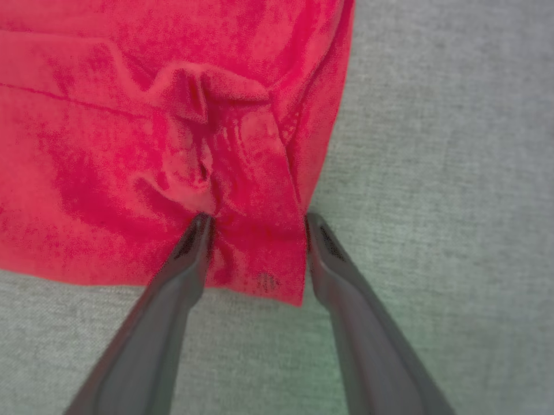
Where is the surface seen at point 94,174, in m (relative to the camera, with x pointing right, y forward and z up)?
(-0.059, 0.086, 0.011)

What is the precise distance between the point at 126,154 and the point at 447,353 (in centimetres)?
13.0

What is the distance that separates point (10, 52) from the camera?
0.254 ft

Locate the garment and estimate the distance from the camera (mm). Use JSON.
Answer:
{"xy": [59, 143], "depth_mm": 84}

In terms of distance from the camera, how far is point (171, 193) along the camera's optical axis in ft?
0.283

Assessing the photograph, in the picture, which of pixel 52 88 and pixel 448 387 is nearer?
pixel 52 88

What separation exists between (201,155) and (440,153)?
8.0 cm

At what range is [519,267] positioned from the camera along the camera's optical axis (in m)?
0.103

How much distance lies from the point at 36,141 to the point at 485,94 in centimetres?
15.1

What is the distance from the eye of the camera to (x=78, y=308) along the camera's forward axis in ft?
0.299

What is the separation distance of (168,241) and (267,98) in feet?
0.185

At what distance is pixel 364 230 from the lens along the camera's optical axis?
0.098m

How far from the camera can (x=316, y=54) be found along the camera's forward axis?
0.087m

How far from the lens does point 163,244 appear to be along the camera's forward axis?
9.2 cm

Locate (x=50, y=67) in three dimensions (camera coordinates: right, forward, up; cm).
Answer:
(-7.0, 8.0, 4.4)

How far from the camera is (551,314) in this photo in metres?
0.106
